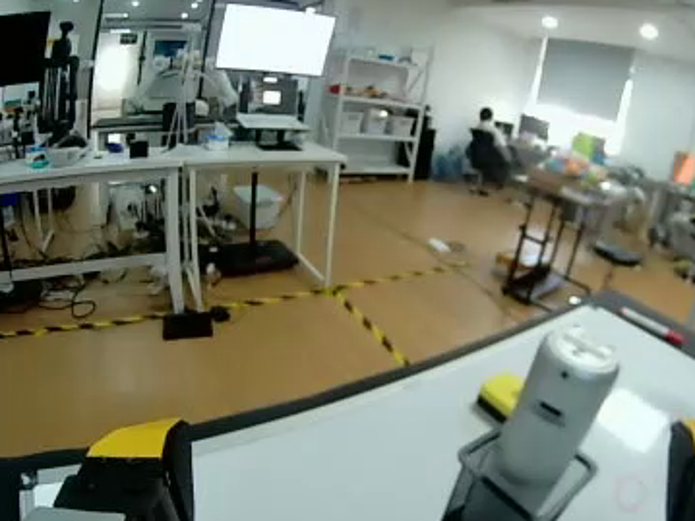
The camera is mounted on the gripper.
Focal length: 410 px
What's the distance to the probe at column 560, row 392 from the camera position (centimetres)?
18.2 cm
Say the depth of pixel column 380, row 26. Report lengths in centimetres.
439.4 cm
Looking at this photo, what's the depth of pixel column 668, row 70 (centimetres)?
313.4 cm
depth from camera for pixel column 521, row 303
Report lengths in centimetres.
232.1 cm
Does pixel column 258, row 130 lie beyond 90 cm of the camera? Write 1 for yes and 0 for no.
1
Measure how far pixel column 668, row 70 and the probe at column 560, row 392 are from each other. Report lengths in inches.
195.7 in
